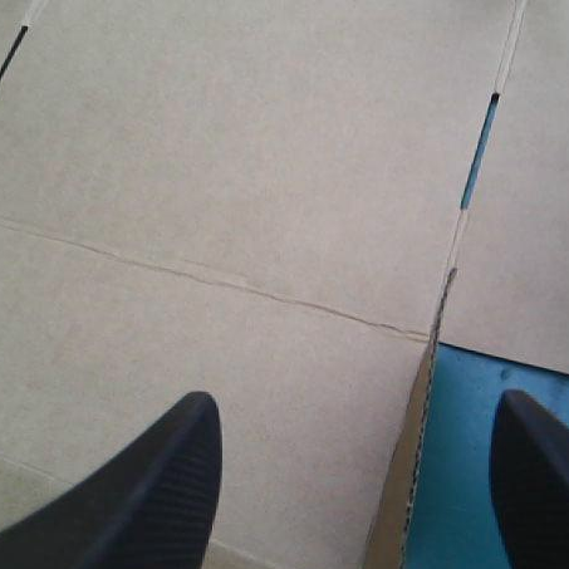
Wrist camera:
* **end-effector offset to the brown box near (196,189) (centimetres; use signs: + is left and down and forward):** [7.5, -0.3, 19.9]
